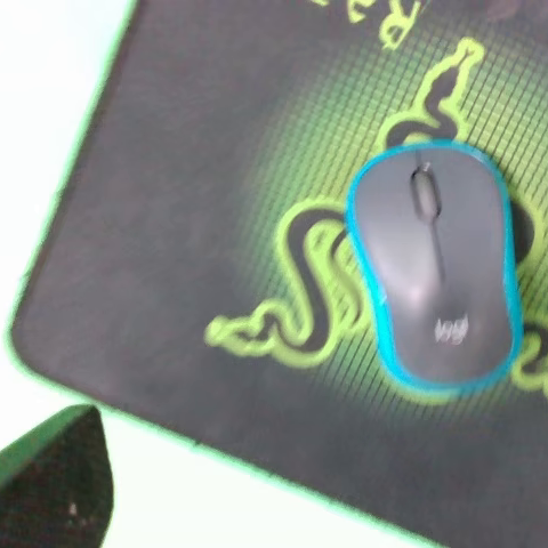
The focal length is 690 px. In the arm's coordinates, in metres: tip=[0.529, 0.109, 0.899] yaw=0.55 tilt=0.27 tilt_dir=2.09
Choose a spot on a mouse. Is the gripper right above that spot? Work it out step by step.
Mouse: pixel (438, 268)
Spot straight below the gripper: (369, 313)
Gap right in the picture ~ 0.023 m
Gap up in the picture ~ 0.017 m
Picture right, in the arm's axes = (cos(yaw), sin(yaw)) = (cos(0.55), sin(0.55)) = (0.853, 0.523)
Picture up, in the arm's axes = (-sin(yaw), cos(yaw)) = (-0.523, 0.853)
Move = gap right * picture right + gap up * picture up = 0.023 * (0.853, 0.523) + 0.017 * (-0.523, 0.853) = (0.011, 0.027) m
New position = tip + move = (0.529, 0.109) + (0.011, 0.027) = (0.540, 0.136) m
Length of the move = sqrt(0.011**2 + 0.027**2) = 0.029 m
Lined up (within 0.02 m)? 0.029 >= 0.02, so no
